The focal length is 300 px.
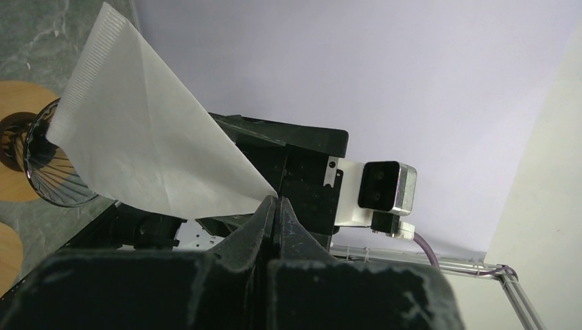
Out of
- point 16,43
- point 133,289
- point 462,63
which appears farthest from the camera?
point 462,63

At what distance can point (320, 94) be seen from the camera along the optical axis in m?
0.70

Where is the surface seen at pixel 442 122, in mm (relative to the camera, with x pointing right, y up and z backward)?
(352, 104, -682)

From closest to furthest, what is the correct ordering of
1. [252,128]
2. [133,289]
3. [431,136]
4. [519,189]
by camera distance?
[133,289]
[252,128]
[431,136]
[519,189]

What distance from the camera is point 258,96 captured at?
721 millimetres

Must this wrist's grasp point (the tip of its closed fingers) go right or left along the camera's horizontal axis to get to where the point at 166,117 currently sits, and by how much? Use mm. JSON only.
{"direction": "left", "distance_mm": 58}

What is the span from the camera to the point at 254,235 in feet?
0.30

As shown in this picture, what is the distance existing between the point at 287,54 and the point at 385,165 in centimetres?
48.8

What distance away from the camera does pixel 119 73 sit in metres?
0.15

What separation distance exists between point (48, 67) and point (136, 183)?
1.398ft

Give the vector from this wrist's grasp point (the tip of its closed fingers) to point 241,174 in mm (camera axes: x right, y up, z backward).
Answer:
(-20, 13, -10)

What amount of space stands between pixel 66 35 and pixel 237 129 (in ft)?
1.53

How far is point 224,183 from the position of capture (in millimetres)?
168

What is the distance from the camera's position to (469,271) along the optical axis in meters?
0.82

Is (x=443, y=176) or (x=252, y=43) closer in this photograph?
(x=252, y=43)

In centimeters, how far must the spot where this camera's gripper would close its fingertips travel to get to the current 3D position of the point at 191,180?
5.9

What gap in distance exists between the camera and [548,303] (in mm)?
957

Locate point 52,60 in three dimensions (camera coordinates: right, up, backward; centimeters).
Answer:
(-37.2, 16.7, -45.8)

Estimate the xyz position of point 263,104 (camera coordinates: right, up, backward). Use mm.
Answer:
(-65, 153, -727)

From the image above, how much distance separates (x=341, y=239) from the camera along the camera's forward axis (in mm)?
842

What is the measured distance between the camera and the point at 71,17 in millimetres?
484

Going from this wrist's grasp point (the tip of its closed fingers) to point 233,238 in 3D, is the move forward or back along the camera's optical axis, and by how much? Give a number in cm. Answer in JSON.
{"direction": "back", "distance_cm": 5.9}

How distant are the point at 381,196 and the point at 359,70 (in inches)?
19.02

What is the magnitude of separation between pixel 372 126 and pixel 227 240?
670 millimetres

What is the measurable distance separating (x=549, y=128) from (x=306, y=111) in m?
0.59

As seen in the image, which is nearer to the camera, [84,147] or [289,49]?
[84,147]
